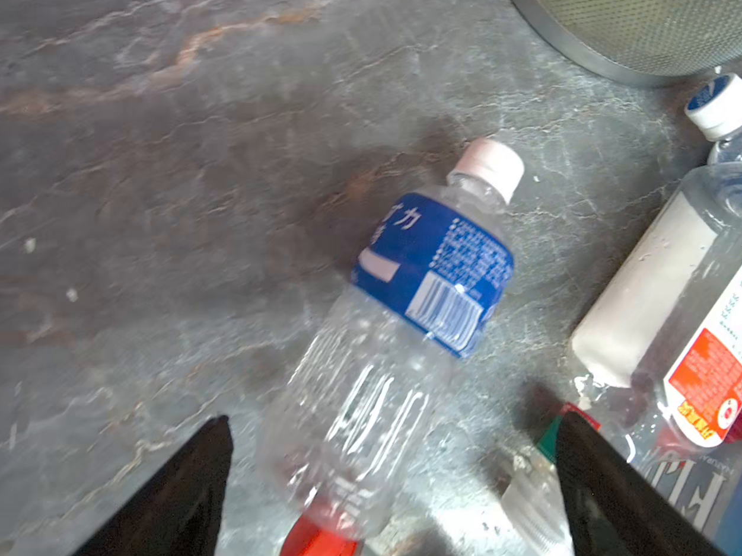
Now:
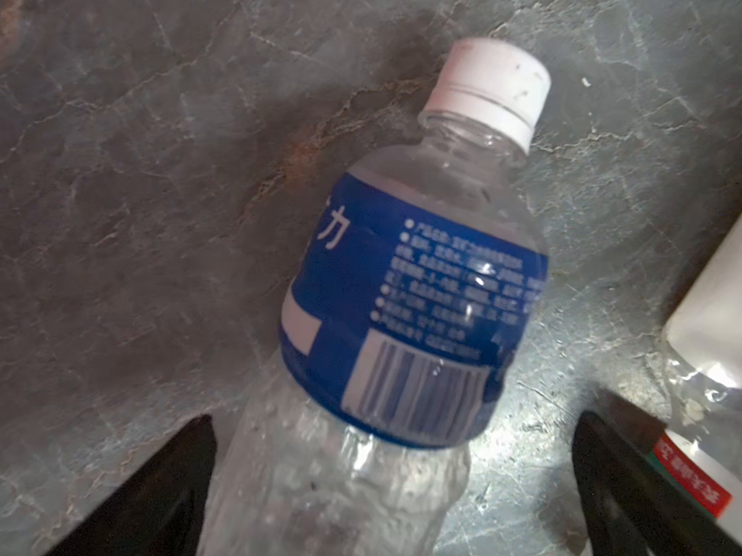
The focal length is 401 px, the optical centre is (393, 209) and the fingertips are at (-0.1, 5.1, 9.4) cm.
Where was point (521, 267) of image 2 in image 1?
[505, 257]
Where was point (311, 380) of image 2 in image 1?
[387, 297]
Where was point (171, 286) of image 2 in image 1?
[255, 251]
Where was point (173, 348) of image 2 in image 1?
[247, 295]
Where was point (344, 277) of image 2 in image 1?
[414, 244]
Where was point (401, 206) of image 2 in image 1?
[451, 211]
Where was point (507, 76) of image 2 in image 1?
[502, 160]
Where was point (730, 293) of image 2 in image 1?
[610, 322]
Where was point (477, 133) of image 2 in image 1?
[481, 189]
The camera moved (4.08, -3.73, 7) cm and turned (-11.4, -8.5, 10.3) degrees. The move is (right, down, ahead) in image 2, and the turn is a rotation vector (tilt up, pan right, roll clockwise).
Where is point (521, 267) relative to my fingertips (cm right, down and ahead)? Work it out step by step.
Same point in image 1: (505, 257)
Lens distortion: small
Without the rotation = (505, 257) rotated by (11.4, 8.5, -10.3) degrees = (572, 150)
Disparity in y = 150 - 267 = -117 px
Pixels from centre = 150 - 209 = -59 px
Depth = (focal length · move down - pixels from centre · move ahead) / disparity = (401 · (-3.73) - (-59) · 7) / (-117) = (-1495.73 - (-413)) / (-117) = -1082.73 / (-117) = 9.3 cm
Right of the camera = (x - centre x) · depth / focal length = (521 - 393) · 9.3 / 401 = 3.0 cm
Down from the camera = (y - centre y) · depth / focal length = (267 - 209) · 9.3 / 401 = 1.3 cm
From the fingertips = (right, down, depth) - fingertips = (3.0, 1.3, 9.3) - (-0.1, 5.1, 9.4) = (3.1, -3.8, -0.1) cm
Between the fingers? no
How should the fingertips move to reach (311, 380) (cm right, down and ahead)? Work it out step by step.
Same point in image 1: (387, 297)
Lens distortion: small
Without the rotation = (387, 297) rotated by (11.4, 8.5, -10.3) degrees = (455, 211)
Disparity in y = 211 - 380 = -169 px
Pixels from centre = 211 - 209 = 2 px
Depth = (focal length · move down - pixels from centre · move ahead) / disparity = (401 · (-3.73) - 2 · 7) / (-169) = (-1495.73 - 14) / (-169) = -1509.73 / (-169) = 8.9 cm
Right of the camera ≈ -1.8 cm
Down from the camera ≈ 3.6 cm
From the fingertips = (right, down, depth) - fingertips = (-1.8, 3.6, 8.9) - (-0.1, 5.1, 9.4) = (-1.7, -1.5, -0.5) cm
Between the fingers? maybe
